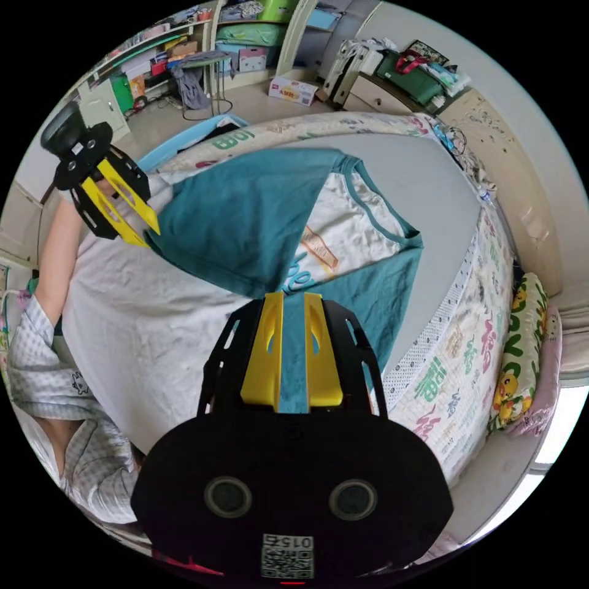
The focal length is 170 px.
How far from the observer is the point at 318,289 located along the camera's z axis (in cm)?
30.6

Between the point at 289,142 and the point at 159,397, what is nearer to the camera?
the point at 159,397

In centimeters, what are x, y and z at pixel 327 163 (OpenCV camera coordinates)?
(8.6, -33.0, 34.8)

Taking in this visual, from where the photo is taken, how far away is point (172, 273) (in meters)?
0.255

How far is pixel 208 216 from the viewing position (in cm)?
27.8

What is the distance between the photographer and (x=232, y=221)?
28.7 centimetres

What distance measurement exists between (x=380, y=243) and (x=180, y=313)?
0.424 meters

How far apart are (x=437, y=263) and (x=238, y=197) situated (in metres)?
0.562

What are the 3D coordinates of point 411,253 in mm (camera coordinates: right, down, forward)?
(294, -107, 360)

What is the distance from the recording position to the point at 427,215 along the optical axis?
0.426 m

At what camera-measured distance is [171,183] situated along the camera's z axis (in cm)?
26.3

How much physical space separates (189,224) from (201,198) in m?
0.060

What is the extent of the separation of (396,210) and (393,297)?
249 mm

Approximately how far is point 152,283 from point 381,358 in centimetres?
45.5

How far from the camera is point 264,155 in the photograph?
31.4cm

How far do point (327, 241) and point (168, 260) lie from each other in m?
0.298

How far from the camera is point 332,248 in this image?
325mm

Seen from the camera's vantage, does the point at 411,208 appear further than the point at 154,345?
Yes

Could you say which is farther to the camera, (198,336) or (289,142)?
(289,142)

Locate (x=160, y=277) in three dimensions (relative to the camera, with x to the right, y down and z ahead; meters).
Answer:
(-0.232, -0.035, 0.249)

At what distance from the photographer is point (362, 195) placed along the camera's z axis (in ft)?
1.160
